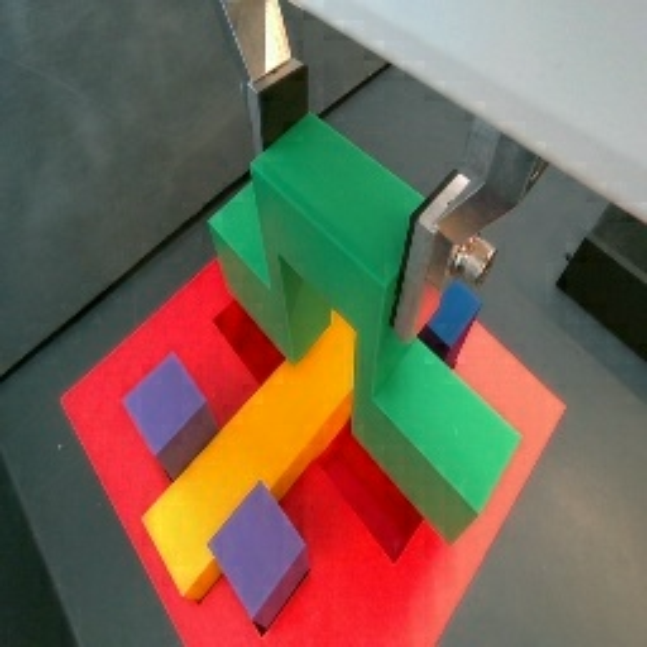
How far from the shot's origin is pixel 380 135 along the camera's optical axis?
43.7cm

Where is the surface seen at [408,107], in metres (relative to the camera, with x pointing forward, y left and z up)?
(0.457, -0.107, 0.191)

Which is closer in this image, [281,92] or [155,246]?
[281,92]

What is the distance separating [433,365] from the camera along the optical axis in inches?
6.90

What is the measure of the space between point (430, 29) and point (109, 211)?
0.340 metres

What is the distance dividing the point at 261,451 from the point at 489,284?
248 millimetres

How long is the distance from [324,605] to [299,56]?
0.390 meters

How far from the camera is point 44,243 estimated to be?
31.9 centimetres

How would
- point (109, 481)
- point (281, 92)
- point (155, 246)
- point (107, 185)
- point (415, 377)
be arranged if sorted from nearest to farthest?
point (281, 92)
point (415, 377)
point (109, 481)
point (107, 185)
point (155, 246)

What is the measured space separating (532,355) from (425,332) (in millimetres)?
164

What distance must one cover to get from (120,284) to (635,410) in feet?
1.428

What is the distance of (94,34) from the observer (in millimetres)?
323

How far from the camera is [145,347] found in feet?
0.874

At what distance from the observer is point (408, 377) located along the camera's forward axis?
0.174 metres

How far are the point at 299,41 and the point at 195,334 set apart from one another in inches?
11.08

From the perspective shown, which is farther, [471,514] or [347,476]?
[347,476]

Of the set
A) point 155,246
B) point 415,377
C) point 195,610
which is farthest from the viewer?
point 155,246

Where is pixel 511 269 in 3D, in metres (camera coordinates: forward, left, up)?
(0.361, -0.180, 0.039)

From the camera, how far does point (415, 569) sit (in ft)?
0.690

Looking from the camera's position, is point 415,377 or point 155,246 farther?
point 155,246

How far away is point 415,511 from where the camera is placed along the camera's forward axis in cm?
22.6

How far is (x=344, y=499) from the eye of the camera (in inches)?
8.97

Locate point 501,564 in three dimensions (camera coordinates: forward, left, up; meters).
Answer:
(0.260, -0.123, -0.119)
